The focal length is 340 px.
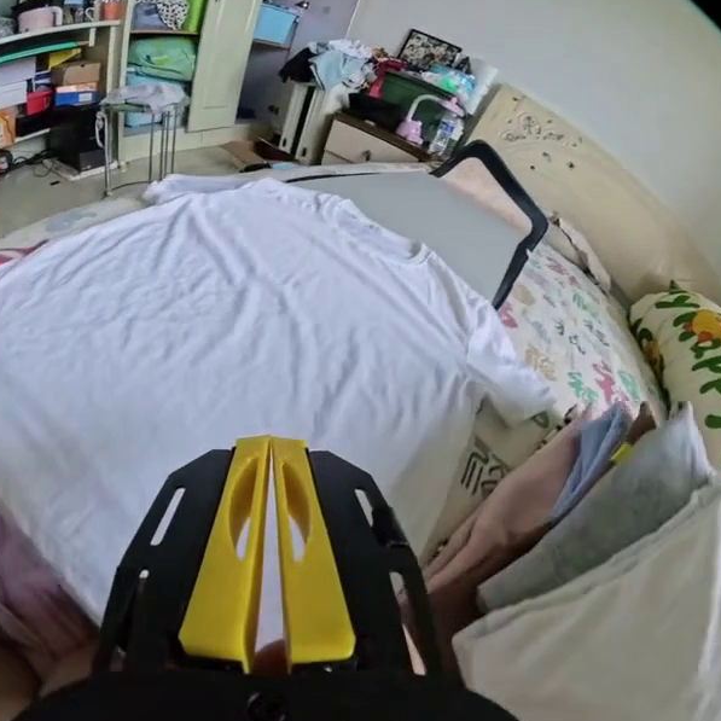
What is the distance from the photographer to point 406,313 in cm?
49.9

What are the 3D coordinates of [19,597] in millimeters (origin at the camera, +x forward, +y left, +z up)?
(236, 486, -320)

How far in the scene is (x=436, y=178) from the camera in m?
1.445

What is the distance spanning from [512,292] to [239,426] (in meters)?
0.764

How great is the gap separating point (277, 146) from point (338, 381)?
2.355 m

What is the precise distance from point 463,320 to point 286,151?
2098 millimetres

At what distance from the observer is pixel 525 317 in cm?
75.5

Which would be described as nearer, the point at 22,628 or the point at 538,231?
the point at 22,628

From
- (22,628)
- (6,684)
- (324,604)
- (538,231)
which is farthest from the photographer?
(538,231)

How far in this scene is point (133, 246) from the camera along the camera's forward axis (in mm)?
372

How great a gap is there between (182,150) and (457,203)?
1.987 m

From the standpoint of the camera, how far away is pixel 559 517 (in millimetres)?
253

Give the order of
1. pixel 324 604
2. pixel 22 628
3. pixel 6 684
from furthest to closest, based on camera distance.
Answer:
pixel 22 628, pixel 6 684, pixel 324 604

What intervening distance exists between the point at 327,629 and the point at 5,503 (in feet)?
0.889

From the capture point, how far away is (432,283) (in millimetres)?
603

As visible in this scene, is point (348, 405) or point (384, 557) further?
point (348, 405)

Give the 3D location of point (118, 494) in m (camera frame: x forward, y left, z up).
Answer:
(0.189, 0.172, -0.090)

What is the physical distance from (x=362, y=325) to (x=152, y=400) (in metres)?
0.267

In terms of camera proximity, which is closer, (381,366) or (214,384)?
(214,384)

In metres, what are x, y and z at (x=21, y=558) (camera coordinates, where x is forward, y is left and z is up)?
(0.282, 0.519, -0.281)

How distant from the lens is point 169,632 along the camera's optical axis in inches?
1.66

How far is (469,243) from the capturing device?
0.905m

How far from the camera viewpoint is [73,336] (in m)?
0.253
